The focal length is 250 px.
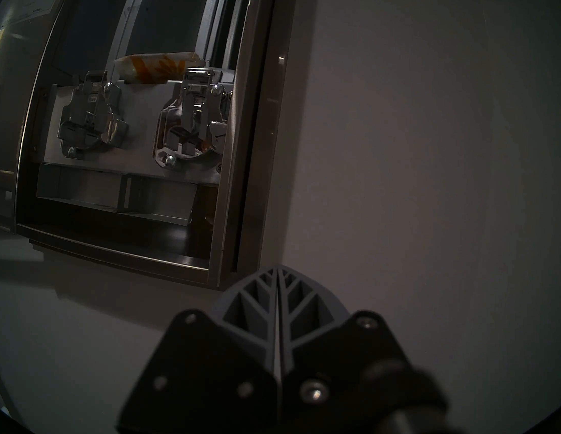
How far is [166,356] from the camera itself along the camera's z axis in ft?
0.206

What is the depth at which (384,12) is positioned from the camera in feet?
0.799

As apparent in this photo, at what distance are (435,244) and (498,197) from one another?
0.096 m

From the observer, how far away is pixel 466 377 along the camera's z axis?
0.882 feet

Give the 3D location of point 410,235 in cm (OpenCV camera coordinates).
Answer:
(14.0, 2.1, 26.1)

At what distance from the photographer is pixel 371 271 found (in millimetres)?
267

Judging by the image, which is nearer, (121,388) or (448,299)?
(448,299)

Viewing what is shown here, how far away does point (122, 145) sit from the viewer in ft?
0.790

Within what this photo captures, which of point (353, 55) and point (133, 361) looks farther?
point (133, 361)

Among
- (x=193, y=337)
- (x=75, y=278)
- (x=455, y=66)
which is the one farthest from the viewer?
(x=75, y=278)

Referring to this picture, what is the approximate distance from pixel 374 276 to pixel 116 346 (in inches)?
13.46

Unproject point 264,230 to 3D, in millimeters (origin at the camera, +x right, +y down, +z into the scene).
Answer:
(-17, 15, 267)

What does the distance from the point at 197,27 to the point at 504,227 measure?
420 millimetres

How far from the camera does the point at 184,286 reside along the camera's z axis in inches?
11.20

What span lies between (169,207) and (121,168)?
68mm

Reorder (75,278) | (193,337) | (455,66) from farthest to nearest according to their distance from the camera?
(75,278) → (455,66) → (193,337)

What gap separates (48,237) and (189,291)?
17.4 cm

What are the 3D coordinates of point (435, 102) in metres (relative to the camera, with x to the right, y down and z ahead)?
(0.172, -0.126, 0.248)

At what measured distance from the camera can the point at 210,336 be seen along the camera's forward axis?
7.2 cm

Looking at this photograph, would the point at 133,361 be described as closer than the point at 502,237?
No

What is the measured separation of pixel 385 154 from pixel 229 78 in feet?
0.595

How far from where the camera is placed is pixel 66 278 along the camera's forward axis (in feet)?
0.981

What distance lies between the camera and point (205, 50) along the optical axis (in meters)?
0.238
